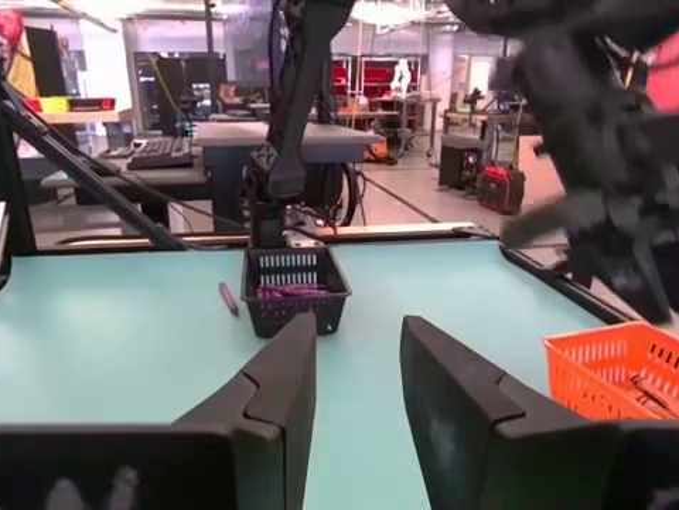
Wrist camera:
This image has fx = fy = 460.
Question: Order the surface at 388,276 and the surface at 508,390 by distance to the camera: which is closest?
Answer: The surface at 508,390, it seems.

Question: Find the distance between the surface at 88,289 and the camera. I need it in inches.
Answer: Somewhere near 22.9 inches.

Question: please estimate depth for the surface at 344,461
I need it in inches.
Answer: 12.8 inches.

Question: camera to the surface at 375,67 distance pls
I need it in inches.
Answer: I'd say 177.7 inches.

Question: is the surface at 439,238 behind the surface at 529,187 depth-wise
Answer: nope

